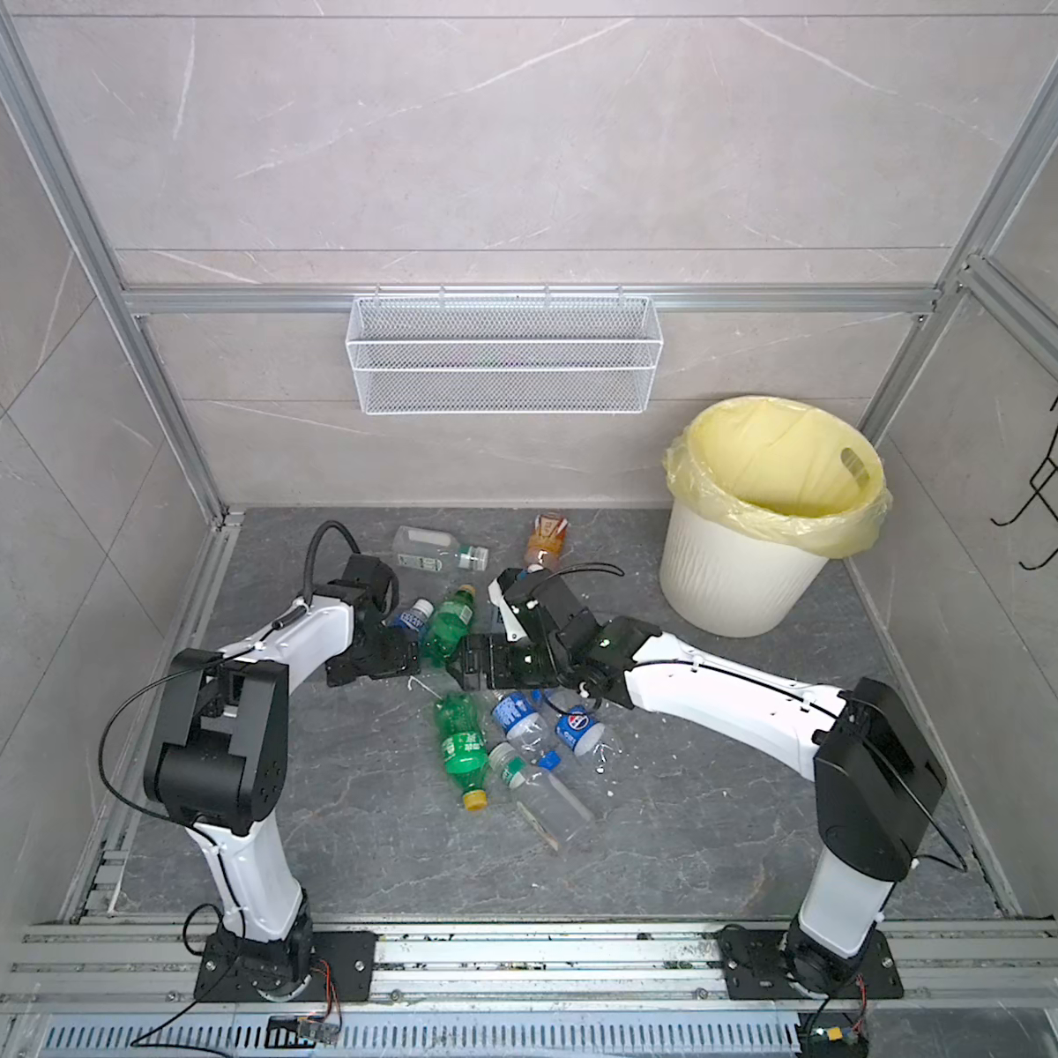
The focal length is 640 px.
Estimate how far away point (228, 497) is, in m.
1.256
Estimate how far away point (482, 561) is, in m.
1.102
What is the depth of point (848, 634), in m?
1.055
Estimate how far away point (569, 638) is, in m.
0.660
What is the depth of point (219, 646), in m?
1.041
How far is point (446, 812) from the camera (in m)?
0.868
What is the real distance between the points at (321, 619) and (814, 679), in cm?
77.3
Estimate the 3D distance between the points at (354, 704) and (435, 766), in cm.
16.3
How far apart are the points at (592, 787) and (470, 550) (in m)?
0.436
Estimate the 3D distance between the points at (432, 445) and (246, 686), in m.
0.724
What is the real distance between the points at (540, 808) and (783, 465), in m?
0.640
